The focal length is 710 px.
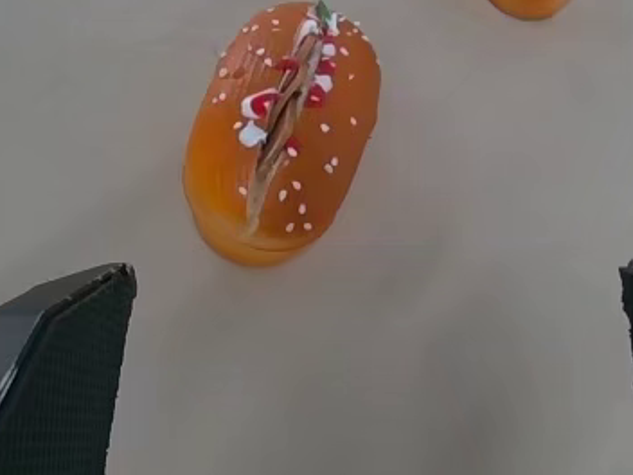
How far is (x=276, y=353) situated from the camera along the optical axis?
176 mm

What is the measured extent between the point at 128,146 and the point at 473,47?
12.9cm

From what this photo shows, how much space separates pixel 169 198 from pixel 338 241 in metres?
0.049

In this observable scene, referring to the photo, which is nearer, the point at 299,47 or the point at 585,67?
the point at 299,47

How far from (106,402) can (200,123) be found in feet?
0.353

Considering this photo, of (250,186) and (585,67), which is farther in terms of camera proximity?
(585,67)

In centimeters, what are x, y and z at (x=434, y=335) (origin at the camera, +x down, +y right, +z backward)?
(2.5, 3.1, -18.5)

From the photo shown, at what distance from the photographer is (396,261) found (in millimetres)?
199

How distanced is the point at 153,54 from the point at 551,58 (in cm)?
14.4

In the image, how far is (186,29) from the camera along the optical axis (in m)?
0.224

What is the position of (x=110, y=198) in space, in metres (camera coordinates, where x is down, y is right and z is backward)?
(-0.011, -0.056, -0.192)

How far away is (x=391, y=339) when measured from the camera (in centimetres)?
18.4

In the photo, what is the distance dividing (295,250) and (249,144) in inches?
1.30

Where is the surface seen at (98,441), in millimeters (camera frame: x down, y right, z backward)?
(25, -26, -86)

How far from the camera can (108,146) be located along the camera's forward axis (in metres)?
0.200

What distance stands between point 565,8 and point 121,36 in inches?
6.79

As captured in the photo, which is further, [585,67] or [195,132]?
[585,67]

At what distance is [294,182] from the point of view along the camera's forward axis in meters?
0.176

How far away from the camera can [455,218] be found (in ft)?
0.683

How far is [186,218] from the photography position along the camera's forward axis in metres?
0.195

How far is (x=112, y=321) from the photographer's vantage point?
9.3 centimetres
